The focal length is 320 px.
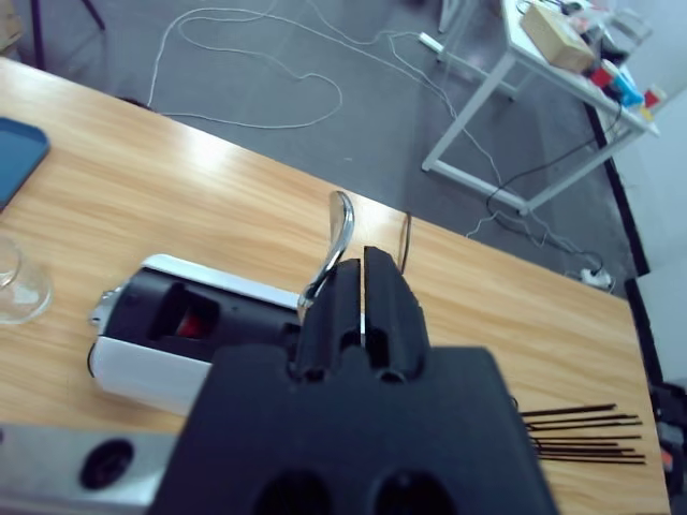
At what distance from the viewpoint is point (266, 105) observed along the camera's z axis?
1.638 metres

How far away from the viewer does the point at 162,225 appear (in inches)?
17.71

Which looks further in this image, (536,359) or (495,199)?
(495,199)

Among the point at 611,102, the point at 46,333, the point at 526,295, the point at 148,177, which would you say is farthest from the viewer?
the point at 611,102

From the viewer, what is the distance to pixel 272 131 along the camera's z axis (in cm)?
157.4

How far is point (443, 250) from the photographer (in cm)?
61.4

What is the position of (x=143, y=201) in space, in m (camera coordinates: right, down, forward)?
(-0.300, -0.103, 0.455)

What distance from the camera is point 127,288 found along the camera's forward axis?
20.4cm

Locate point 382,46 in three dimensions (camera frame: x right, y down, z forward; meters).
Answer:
(0.216, -1.629, 2.283)

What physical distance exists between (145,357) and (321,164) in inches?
59.59

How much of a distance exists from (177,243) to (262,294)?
28.0cm

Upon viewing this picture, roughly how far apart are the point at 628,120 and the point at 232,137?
1.724m

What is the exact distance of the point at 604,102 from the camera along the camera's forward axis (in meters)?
1.269

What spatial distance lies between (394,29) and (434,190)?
5.164ft

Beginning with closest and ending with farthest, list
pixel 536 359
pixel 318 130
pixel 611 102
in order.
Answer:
pixel 536 359 < pixel 611 102 < pixel 318 130

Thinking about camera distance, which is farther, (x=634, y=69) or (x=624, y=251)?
(x=634, y=69)

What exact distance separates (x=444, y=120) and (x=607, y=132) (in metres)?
1.849

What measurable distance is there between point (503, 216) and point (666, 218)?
121.2 cm

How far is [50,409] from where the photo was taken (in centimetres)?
32.4

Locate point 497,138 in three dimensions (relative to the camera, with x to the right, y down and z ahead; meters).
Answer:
(1.050, -0.971, 2.304)

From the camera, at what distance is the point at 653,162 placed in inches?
89.46

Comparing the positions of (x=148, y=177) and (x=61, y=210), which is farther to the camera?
(x=148, y=177)

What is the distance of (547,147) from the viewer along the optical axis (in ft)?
8.262
